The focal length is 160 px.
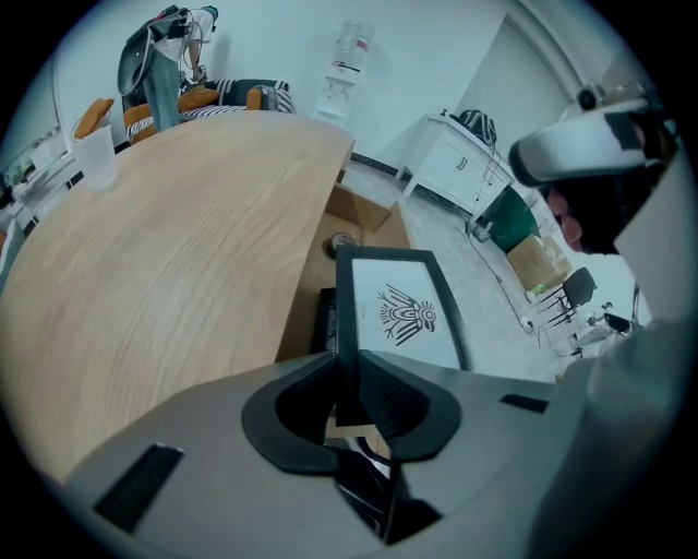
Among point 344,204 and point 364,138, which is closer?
point 344,204

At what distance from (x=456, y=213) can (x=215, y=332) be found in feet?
7.332

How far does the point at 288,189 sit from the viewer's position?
15.1 cm

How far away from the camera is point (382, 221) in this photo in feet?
1.035

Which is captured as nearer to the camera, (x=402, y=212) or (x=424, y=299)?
(x=424, y=299)

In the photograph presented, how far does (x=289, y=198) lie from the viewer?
143 millimetres

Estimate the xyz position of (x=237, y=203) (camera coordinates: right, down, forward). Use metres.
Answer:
(-0.094, -0.062, 0.120)

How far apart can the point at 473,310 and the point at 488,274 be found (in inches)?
22.74

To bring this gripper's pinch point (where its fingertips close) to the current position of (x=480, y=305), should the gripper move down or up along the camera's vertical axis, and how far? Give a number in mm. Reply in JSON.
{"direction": "down", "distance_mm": 135}

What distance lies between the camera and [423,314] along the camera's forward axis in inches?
4.94

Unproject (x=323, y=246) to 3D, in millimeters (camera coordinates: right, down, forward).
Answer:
(-37, -47, 261)

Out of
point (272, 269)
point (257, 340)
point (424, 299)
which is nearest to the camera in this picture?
point (257, 340)

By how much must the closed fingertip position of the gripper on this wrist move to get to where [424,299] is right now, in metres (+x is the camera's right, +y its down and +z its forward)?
(0.059, -0.033, 0.021)

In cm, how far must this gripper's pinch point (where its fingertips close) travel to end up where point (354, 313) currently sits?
2.7

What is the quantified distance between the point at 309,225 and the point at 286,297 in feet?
0.218

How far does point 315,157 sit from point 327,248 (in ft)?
0.480

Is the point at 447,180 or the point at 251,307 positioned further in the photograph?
the point at 447,180

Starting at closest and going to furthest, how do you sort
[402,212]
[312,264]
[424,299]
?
[424,299]
[312,264]
[402,212]

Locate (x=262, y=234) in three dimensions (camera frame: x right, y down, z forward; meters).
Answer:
(-0.062, -0.030, 0.111)

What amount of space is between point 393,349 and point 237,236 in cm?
14.0

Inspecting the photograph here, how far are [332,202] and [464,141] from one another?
4.928 ft

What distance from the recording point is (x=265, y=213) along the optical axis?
0.404 ft

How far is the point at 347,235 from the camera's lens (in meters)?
0.278

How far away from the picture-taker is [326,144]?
28.4 centimetres

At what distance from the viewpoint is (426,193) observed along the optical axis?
1620mm

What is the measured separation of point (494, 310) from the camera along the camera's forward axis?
0.891 m

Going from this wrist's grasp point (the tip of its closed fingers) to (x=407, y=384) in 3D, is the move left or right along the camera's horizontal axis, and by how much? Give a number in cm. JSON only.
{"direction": "right", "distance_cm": 1.9}
